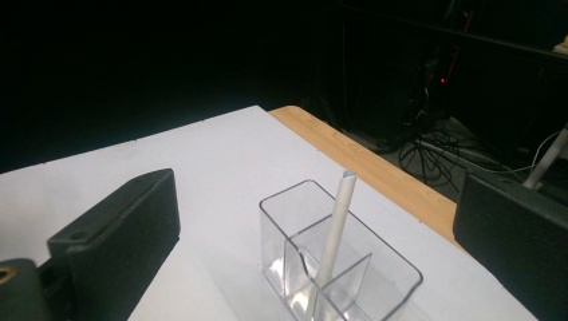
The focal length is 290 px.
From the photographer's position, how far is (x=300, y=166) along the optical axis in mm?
470

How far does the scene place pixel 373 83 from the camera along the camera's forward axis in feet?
5.527

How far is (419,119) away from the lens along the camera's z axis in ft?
6.162

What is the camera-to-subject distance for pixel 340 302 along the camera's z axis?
259 mm

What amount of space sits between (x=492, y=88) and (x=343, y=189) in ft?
6.038

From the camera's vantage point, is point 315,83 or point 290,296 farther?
point 315,83

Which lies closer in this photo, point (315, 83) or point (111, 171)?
point (111, 171)

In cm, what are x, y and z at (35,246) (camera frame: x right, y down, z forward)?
(-27.8, 9.7, 32.3)

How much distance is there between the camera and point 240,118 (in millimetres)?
592

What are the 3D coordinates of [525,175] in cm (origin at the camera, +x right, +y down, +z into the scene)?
(135.1, 8.8, 161.1)

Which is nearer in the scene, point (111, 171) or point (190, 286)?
point (190, 286)

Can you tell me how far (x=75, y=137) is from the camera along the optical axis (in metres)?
0.638

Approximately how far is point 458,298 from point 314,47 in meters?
1.244

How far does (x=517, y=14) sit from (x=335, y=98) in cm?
96.8

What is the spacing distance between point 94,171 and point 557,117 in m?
1.879

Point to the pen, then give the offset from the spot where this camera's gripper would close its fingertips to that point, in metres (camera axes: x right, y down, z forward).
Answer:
[334, 226], offset (0.032, 0.047, 0.120)

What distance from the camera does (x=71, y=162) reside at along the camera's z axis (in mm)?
444

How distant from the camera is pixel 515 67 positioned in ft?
4.910
